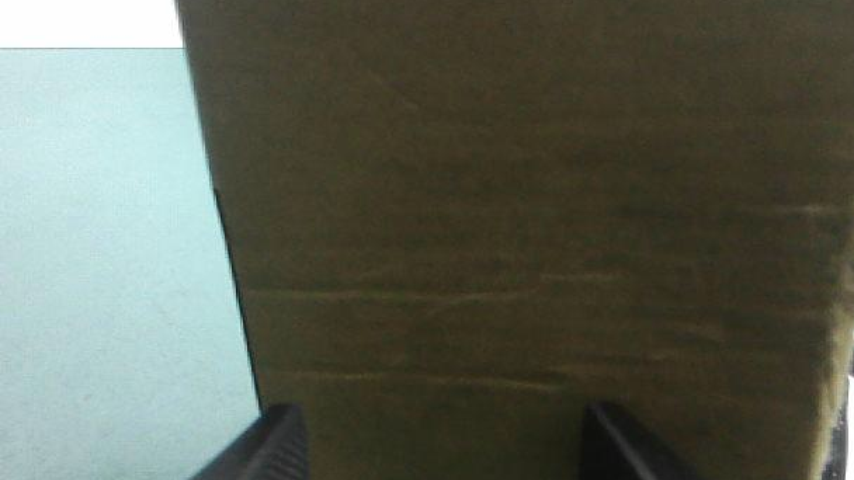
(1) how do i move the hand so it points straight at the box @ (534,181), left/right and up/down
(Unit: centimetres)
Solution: 1.3 to the right, 4.6 up
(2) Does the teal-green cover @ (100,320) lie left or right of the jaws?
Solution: left
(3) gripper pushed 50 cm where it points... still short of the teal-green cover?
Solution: nope
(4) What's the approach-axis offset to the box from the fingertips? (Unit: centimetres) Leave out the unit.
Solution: 0.9
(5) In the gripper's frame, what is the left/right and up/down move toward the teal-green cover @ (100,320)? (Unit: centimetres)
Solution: 22.0 to the left, 11.7 down
